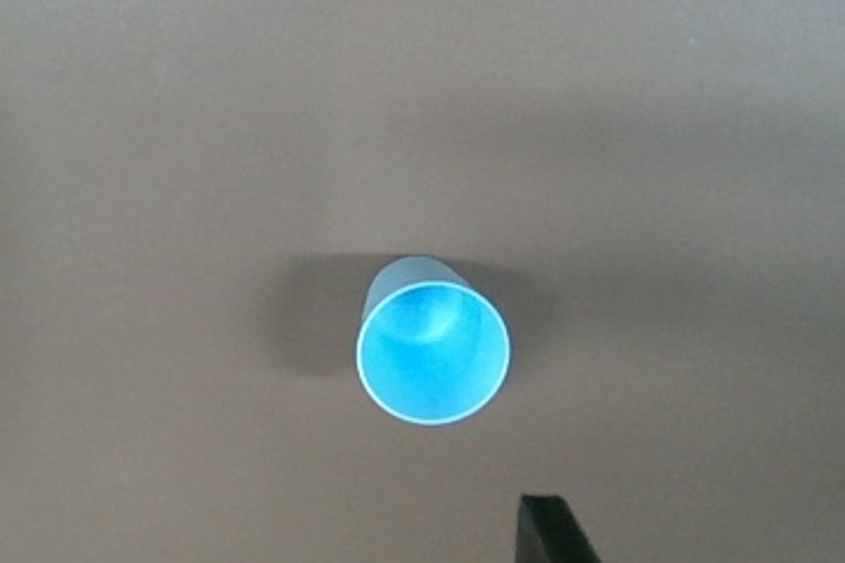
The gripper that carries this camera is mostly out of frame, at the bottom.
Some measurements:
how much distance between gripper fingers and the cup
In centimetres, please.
approximately 39.0 cm
